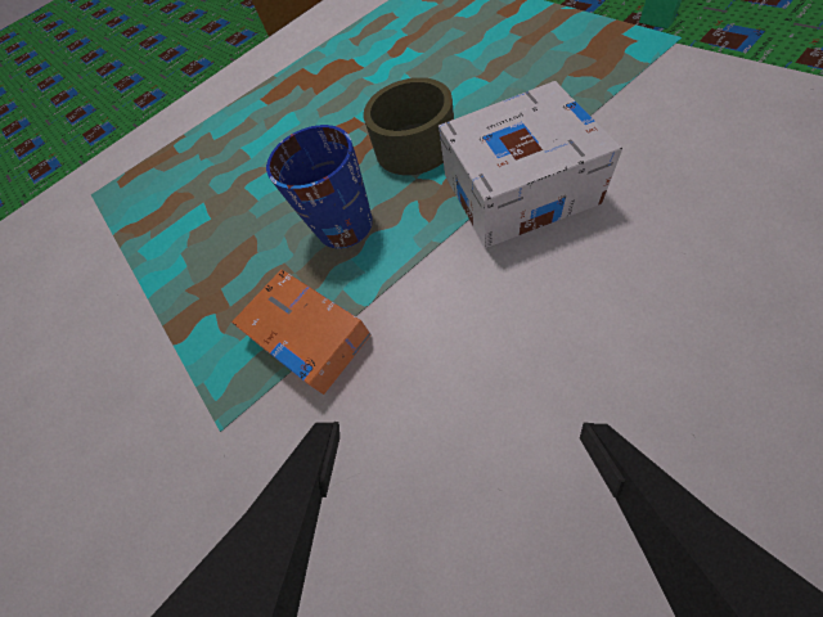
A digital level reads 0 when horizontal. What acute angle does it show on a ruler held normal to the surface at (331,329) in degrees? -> Approximately 90 degrees.
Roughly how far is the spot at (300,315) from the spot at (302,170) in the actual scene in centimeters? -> Approximately 14.1 cm.
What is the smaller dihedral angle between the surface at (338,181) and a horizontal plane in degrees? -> Approximately 88 degrees.
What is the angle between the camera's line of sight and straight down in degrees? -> Approximately 30 degrees.
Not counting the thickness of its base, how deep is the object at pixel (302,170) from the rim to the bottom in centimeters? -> Approximately 8.5 cm.
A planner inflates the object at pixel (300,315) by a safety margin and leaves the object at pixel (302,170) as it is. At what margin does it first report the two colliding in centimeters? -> Approximately 4.7 cm.
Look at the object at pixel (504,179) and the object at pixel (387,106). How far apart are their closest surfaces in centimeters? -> Approximately 1.8 cm.
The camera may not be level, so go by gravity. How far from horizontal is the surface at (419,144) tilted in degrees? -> Approximately 90 degrees.
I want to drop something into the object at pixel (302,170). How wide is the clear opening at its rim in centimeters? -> Approximately 6.8 cm.
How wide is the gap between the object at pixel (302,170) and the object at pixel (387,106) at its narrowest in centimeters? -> Approximately 4.7 cm.
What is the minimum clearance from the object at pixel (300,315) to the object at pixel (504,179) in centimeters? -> Approximately 12.7 cm.
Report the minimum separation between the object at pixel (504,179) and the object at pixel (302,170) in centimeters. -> Approximately 7.9 cm.
